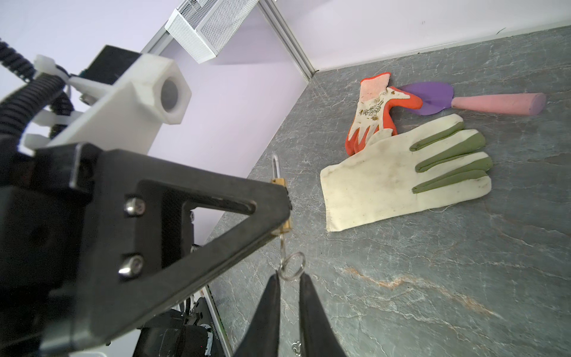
- Which way, right or left, should the robot turn its wrist to bring the cream-and-green glove located at column 417, row 170 to the middle of the picture?
A: right
B: left
- A
- With only the camera's flash lighting them and equally reflective surfaces, which should I tell someone will look dimmer, the orange glove located at column 379, row 98 or the pink handle located at column 524, row 103?
A: the orange glove
B: the pink handle
- A
- Suppose the pink handle located at column 524, row 103 and the orange glove located at column 379, row 98 traded spots. Would the pink handle located at column 524, row 103 then be farther from the camera than the orange glove located at column 379, row 98?
A: no
B: yes
- B
- Which piece, left or right, would the cream-and-green glove located at column 417, row 170 land in if the picture were sliced top to bottom at a point between the cream-and-green glove located at column 417, row 170 and the pink handle located at column 524, row 103?
A: left
B: right
- A
- Of the orange glove located at column 379, row 98 or the pink handle located at column 524, row 103, which one would someone be wrong to call the one on the left in this photo?
A: the pink handle
B: the orange glove
- A
